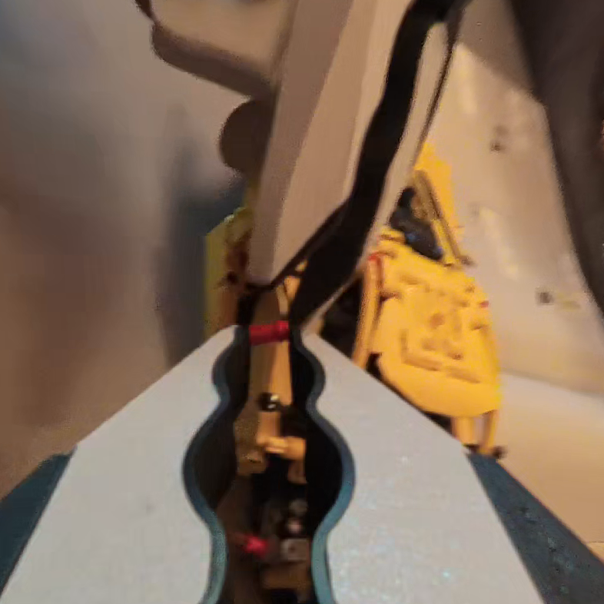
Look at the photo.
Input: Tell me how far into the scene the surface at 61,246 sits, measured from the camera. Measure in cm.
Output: Its depth is about 22 cm.
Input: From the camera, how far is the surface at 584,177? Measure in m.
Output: About 0.52 m.
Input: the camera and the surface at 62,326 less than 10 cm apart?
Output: no
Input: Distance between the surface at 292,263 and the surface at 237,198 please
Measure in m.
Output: Estimated: 0.16 m.
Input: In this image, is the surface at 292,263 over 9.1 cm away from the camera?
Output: yes
